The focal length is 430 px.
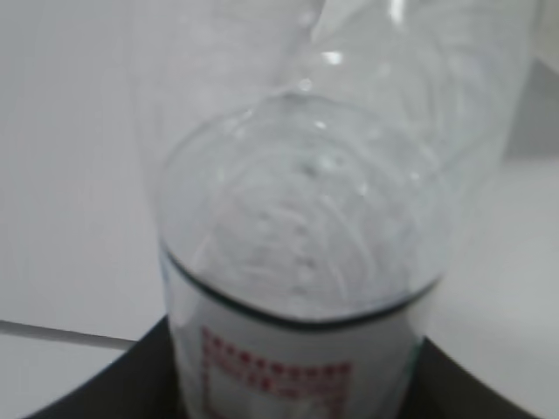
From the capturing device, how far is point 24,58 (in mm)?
265

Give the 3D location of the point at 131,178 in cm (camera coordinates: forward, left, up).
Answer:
(30.3, 10.4, 1.2)

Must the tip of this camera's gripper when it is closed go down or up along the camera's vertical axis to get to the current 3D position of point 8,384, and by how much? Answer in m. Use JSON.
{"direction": "down", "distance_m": 0.091}

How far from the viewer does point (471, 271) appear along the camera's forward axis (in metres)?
0.22

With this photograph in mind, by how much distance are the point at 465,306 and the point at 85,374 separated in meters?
0.25

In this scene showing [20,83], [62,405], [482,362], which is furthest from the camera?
[20,83]

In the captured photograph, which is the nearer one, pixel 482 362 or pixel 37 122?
pixel 482 362

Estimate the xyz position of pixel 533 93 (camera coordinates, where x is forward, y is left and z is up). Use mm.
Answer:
(227, -133, 53)

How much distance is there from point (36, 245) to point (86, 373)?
96 millimetres

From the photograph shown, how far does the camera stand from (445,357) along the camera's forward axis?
0.275 ft

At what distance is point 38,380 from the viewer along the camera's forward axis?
0.29m

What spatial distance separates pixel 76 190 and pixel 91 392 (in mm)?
244

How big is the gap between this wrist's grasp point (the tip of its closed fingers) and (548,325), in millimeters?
133

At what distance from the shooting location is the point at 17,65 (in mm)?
263

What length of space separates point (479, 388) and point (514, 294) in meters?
0.15

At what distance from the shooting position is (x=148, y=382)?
0.244ft

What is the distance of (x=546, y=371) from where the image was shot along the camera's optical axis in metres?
0.18

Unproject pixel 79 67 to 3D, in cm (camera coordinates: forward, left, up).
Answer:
(28.3, 13.0, 8.3)

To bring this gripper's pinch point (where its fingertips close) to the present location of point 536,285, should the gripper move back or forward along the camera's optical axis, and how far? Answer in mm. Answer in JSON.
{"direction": "forward", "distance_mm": 74}

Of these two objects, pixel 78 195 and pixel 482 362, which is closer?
pixel 482 362

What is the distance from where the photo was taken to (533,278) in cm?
19.6

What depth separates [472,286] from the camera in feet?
0.70

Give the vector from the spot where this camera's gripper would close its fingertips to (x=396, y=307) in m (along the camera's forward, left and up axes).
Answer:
(0.111, -0.060, -0.029)

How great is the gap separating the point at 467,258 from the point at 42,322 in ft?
0.87

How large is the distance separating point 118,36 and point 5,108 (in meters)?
0.08

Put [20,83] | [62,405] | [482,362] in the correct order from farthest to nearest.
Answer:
[20,83]
[482,362]
[62,405]
